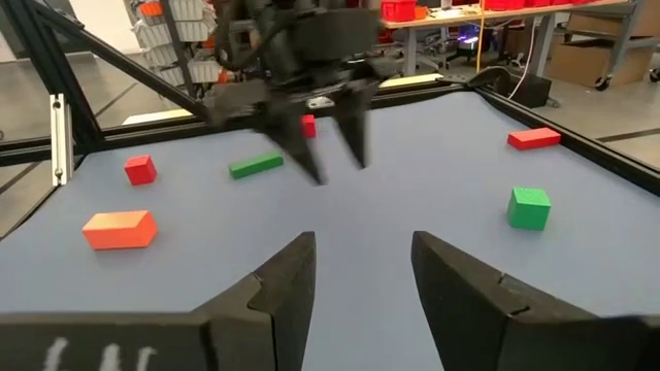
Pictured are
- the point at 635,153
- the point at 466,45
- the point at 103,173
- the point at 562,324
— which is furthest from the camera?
the point at 466,45

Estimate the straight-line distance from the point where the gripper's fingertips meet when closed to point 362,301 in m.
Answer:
0.19

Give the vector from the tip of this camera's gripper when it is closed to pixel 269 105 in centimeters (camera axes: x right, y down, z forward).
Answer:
(-6.0, -8.4, 15.7)

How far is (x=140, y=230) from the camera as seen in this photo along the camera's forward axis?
13.26 inches

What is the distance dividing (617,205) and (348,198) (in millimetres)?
294

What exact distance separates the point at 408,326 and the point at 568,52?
12.022 feet

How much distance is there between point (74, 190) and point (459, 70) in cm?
360.1

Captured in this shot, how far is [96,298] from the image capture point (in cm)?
29.7

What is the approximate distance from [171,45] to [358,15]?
91.83 inches

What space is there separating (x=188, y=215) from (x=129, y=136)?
278mm

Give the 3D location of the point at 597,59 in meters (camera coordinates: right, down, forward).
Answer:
(2.262, -1.085, 2.790)

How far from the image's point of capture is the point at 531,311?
5.7 cm

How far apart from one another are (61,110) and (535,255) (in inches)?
25.93

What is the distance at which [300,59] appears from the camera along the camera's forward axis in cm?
28.1

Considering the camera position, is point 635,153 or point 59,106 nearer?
point 59,106

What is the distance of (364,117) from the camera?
329 millimetres

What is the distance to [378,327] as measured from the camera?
26.5 centimetres

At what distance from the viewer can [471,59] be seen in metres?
3.62

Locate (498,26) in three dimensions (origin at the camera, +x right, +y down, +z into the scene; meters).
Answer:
(1.750, -1.680, 3.441)

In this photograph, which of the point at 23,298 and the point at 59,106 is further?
the point at 59,106

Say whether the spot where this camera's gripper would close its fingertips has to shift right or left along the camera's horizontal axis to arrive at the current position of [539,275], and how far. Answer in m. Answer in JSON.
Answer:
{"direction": "right", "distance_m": 0.173}

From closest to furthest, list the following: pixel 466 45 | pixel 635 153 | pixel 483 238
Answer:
pixel 483 238
pixel 635 153
pixel 466 45

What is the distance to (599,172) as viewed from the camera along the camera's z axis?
402 mm

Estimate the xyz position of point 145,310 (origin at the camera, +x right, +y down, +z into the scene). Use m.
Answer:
(-0.160, 0.107, 0.284)

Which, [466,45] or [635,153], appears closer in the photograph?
[635,153]

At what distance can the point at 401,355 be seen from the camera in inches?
9.70

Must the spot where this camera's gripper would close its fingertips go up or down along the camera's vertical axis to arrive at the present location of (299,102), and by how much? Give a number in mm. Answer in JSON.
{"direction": "up", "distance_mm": 91}
